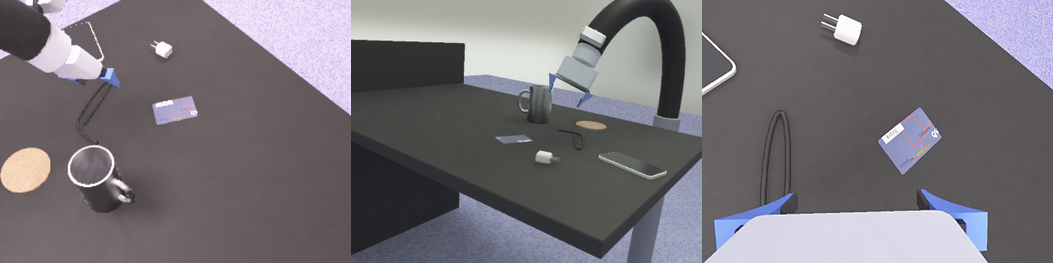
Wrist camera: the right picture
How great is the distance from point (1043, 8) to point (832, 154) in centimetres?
240.6

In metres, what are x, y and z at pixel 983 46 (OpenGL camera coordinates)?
(0.191, 0.154, -0.409)

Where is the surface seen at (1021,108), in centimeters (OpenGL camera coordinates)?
(26.0, 4.1, -40.9)

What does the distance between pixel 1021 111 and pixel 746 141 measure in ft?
1.424

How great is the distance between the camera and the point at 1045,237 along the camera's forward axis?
0.357 m

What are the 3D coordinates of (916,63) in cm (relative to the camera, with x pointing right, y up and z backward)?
(6.0, 10.2, -33.9)

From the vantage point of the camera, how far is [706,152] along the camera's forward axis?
211mm

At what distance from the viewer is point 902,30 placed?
0.343 meters

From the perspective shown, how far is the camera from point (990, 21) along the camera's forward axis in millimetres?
1558

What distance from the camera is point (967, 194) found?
31.9 centimetres

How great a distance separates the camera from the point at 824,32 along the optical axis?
0.951ft

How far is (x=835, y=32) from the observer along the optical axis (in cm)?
27.9

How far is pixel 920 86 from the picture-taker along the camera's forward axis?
33.1 centimetres

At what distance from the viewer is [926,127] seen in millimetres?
317
